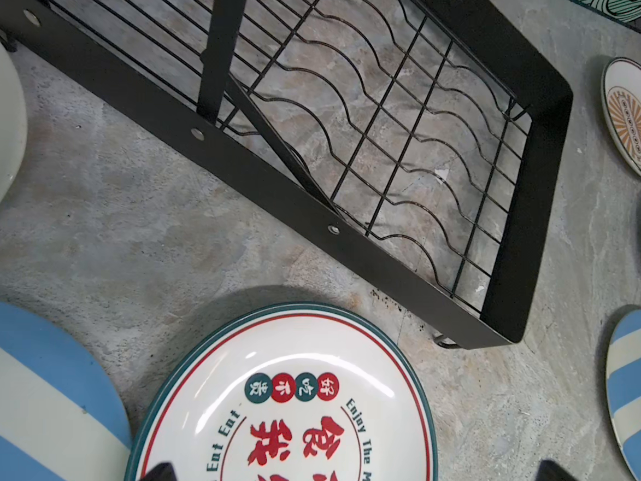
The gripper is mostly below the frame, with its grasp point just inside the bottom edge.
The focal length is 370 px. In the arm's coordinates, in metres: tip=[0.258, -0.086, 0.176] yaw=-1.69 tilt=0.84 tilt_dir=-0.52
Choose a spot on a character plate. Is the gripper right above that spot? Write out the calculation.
Character plate: at (293, 428)
Where the gripper would land: (250, 422)
Offset right in the image ≈ 0.029 m
Offset up in the image ≈ -0.005 m
Image right, in the arm's axes = (cos(yaw), sin(yaw)) = (cos(-1.69), sin(-1.69)) = (-0.119, -0.993)
Image up, in the arm's axes = (-sin(yaw), cos(yaw)) = (0.993, -0.119)
Move = offset right × image right + offset up × image up = 0.029 × (-0.119, -0.993) + (-0.005) × (0.993, -0.119) = (-0.008, -0.028) m
New position = tip + move = (0.258, -0.086) + (-0.008, -0.028) = (0.250, -0.114) m
Length of the move = √((-0.008)² + (-0.028)²) = 0.029 m
Lined up (within 0.02 m)? 0.029 ≥ 0.02, so no
